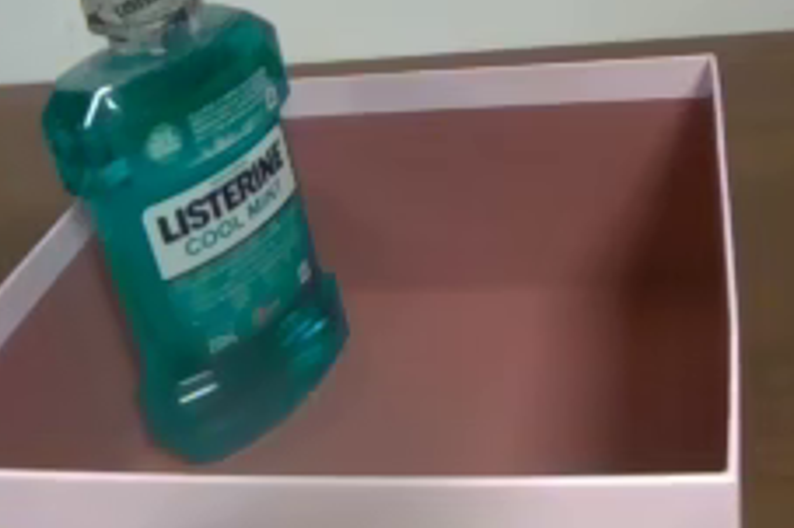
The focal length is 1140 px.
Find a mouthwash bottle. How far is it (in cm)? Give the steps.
Pixel: (166, 134)
Opposite edges: (87, 203), (286, 137)
Size in the image = √((286 − 87)² + (203 − 137)²) = 210 px
Actual size ≈ 6.3 cm
Depth = focal length × actual size ÷ size in the image = 1140 × 6.3 ÷ 210 = 34.2 cm
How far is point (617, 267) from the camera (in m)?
0.420
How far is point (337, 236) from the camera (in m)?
0.432
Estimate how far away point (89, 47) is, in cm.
67.8
